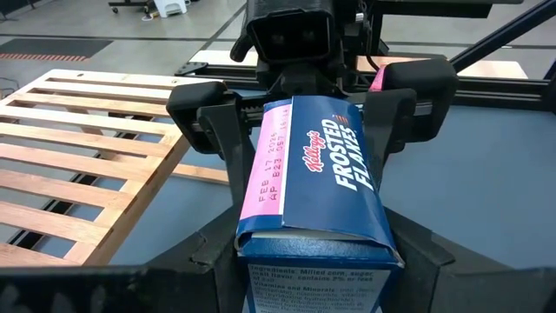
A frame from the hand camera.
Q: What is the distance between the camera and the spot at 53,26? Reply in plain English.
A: 360.8 cm.
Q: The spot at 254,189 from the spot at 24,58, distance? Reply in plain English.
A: Roughly 413.4 cm in a straight line.
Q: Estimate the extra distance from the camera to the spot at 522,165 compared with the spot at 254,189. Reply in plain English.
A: Depth difference is 31.3 cm.
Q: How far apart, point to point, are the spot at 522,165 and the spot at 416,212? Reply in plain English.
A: About 18.6 cm apart.
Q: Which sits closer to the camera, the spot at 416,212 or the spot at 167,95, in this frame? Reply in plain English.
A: The spot at 167,95.
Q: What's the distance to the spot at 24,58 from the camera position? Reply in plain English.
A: Looks like 299.1 cm.
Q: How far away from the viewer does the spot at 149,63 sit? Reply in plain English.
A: I'd say 264.3 cm.
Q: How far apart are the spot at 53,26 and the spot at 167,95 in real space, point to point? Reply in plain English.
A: About 465.0 cm apart.
